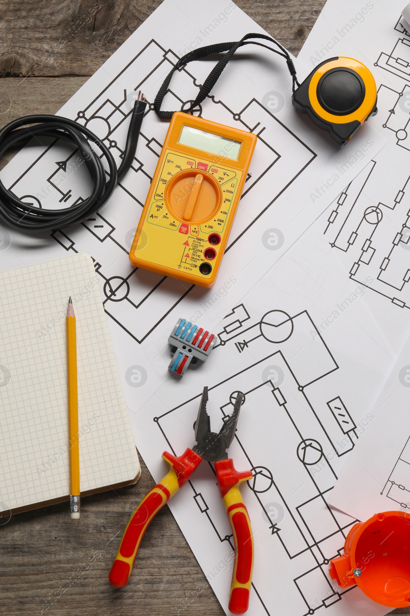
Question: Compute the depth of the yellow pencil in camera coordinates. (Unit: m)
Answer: I'd estimate 0.451 m.

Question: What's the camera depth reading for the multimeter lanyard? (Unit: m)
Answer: I'd say 0.480 m.

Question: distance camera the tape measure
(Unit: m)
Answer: Looks like 0.469 m.

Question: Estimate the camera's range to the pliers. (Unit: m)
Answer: Approximately 0.446 m.

